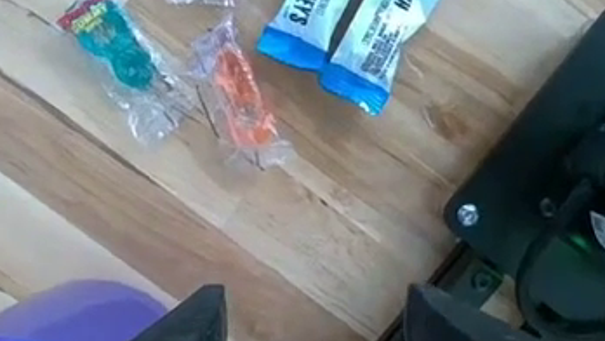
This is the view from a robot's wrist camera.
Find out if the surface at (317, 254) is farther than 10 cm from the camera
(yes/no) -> yes
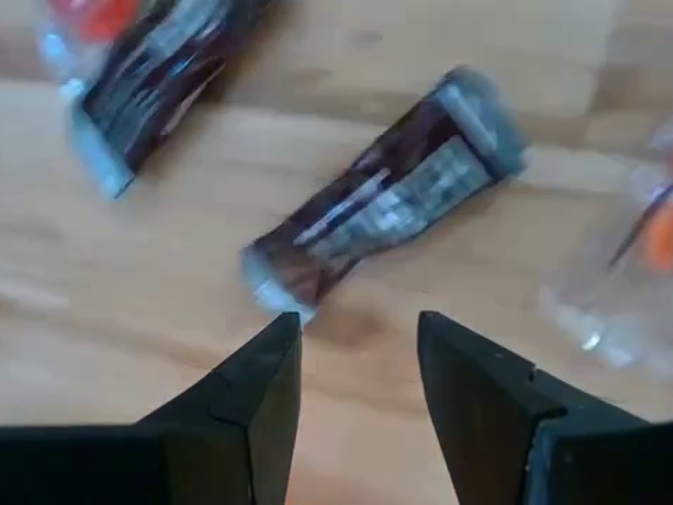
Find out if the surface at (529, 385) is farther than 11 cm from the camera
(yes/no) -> no
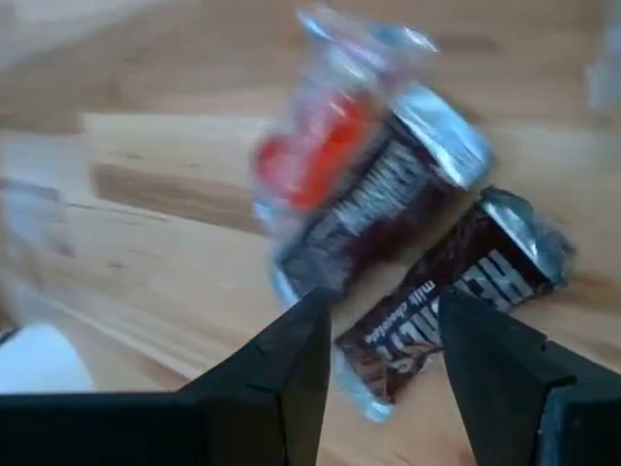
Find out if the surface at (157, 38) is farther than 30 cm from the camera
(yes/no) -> no
